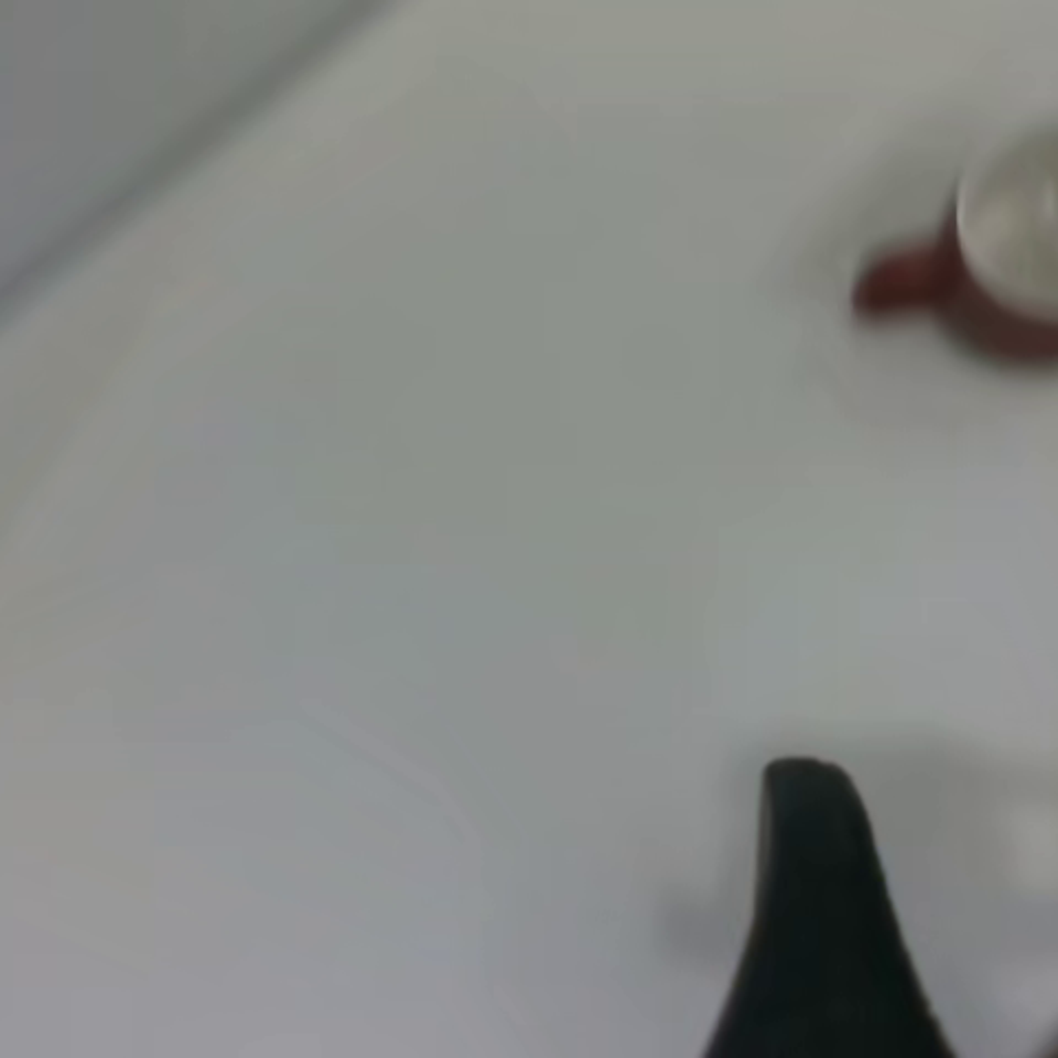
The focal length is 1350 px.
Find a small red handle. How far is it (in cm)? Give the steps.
Position in the image: (918, 276)
Endpoints: (899, 252), (913, 310)
Size in the image = sqrt((913 - 899)^2 + (310 - 252)^2) = 60 px
Physical size: about 2.7 cm
Depth = focal length * physical size / size in the image = 1350 * 2.7 / 60 = 60.8 cm
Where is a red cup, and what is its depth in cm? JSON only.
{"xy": [1054, 252], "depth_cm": 51.8}
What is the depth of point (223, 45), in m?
0.665
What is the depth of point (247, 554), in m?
0.653
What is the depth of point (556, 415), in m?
0.629
